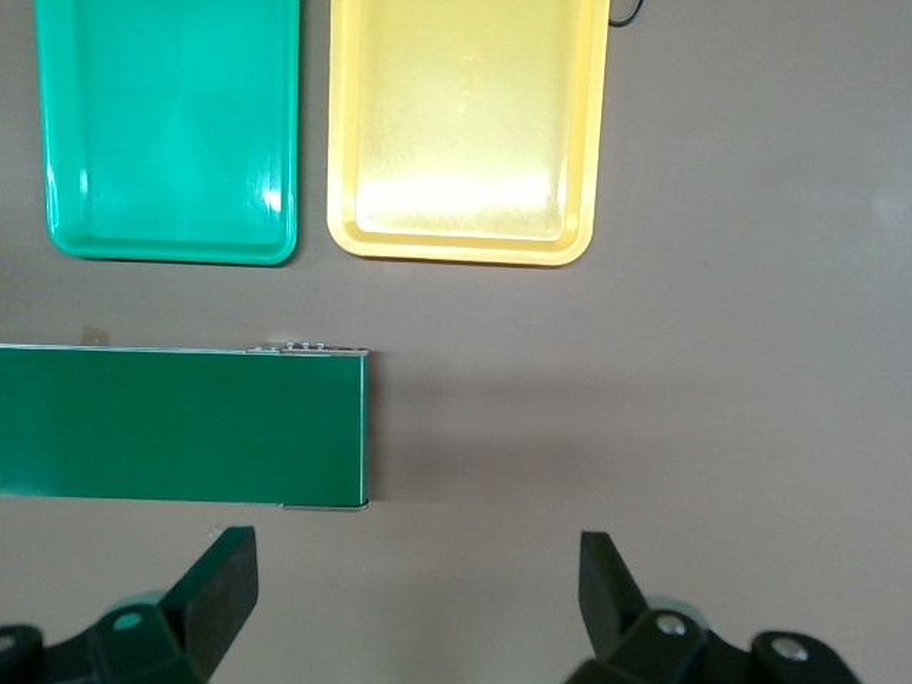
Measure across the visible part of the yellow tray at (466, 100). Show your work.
Physical size ≈ 26.4 cm
Edges: (329, 127), (598, 133)
Size in pixels = √((598 − 329)² + (133 − 127)²) = 269 px
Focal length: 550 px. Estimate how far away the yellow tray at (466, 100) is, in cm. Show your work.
Distance = focal length × physical size ÷ size in pixels = 550 × 26.4 ÷ 269 = 54.0 cm
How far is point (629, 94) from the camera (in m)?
0.557
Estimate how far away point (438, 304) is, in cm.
58.4
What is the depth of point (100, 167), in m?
0.567
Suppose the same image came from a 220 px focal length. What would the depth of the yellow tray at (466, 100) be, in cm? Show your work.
Distance = focal length × physical size ÷ size in pixels = 220 × 26.4 ÷ 269 = 21.6 cm
